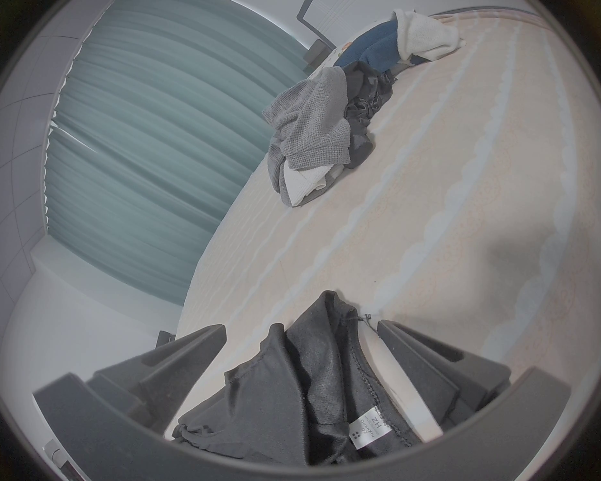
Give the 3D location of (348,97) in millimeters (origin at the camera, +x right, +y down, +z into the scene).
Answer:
(81, -238, 220)

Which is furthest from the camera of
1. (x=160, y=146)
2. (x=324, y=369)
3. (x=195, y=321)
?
(x=160, y=146)

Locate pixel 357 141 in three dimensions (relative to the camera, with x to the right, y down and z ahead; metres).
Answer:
(0.073, -0.125, 0.187)

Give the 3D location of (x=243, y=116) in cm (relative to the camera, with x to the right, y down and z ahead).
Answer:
(-44.1, -97.1, 109.0)

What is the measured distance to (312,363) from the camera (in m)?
0.106

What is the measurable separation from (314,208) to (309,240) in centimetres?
5.4

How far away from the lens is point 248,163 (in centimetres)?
131.3

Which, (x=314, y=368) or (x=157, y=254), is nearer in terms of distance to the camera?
(x=314, y=368)

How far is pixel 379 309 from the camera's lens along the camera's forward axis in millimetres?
108

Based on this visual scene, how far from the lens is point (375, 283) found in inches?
4.71

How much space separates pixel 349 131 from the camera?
0.599 ft

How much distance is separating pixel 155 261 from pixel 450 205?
236.4cm

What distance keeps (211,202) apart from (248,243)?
1.284 metres

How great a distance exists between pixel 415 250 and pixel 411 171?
0.263ft

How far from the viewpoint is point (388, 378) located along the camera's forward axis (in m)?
0.079

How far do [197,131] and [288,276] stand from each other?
4.863 ft

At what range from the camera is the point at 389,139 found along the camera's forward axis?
0.572ft

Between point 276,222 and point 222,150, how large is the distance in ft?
4.173

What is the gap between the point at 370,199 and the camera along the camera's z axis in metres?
0.162

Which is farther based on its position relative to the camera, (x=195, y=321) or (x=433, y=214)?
(x=195, y=321)

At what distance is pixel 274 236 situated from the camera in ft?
0.987

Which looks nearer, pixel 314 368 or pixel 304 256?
pixel 314 368

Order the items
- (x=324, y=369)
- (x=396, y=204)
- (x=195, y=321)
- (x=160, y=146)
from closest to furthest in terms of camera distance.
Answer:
(x=324, y=369) < (x=396, y=204) < (x=195, y=321) < (x=160, y=146)
